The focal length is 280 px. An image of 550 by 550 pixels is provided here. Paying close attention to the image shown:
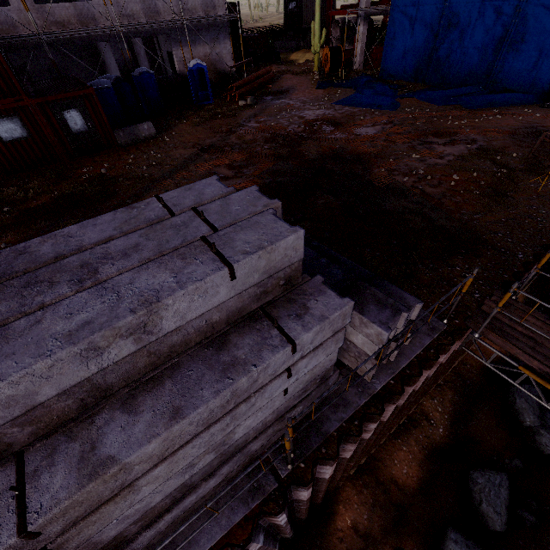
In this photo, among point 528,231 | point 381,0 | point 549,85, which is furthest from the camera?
point 381,0

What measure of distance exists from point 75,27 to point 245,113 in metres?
10.8

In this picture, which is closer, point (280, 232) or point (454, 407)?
point (280, 232)

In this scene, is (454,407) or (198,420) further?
(454,407)

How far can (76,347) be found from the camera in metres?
1.99

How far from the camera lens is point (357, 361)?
4582mm

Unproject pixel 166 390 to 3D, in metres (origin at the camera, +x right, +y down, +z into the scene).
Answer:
(-0.98, 1.04, 2.48)

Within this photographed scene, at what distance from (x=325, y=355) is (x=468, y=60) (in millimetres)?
22314

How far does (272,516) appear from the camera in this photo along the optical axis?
11.6 ft

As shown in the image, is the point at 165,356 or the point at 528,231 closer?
the point at 165,356

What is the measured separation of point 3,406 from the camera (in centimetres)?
190

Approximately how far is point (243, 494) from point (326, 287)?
2999 mm

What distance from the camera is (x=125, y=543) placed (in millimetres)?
2887

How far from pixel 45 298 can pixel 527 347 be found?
23.0 feet

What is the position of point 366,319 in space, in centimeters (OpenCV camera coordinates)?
(126, 61, 378)

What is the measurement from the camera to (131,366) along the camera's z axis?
95.7 inches

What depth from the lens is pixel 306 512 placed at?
612 cm

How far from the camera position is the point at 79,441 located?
7.30 feet

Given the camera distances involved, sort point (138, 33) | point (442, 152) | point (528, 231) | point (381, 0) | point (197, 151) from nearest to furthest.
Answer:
point (528, 231)
point (442, 152)
point (197, 151)
point (138, 33)
point (381, 0)

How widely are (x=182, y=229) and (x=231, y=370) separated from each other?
5.07 feet

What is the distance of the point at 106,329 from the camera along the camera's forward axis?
2066 millimetres

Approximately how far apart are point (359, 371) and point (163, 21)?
2263 cm

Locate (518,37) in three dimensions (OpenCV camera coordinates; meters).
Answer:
(12.96, -12.64, 14.63)
